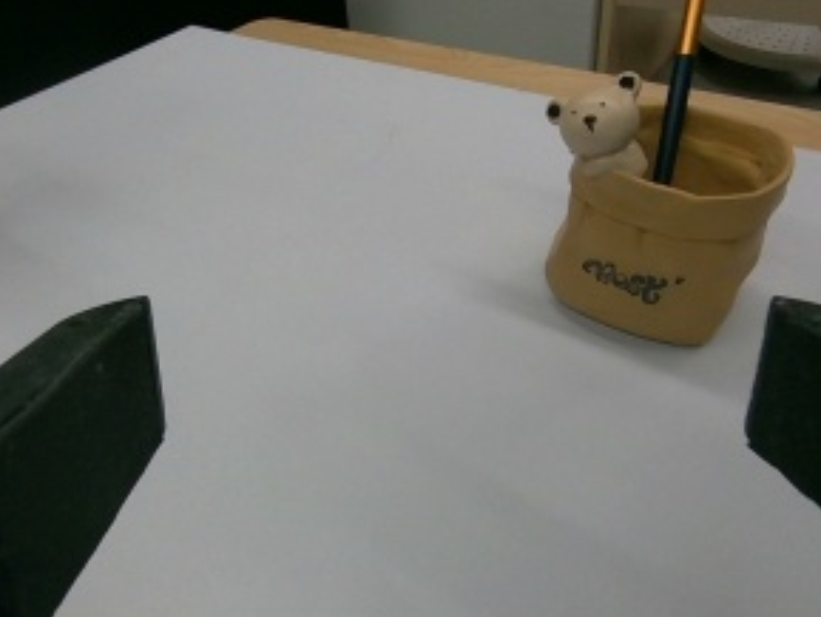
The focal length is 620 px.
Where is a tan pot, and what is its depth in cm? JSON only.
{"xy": [654, 251], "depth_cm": 23.0}
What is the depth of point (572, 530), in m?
0.204
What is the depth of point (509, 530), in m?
0.207
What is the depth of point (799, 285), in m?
0.278
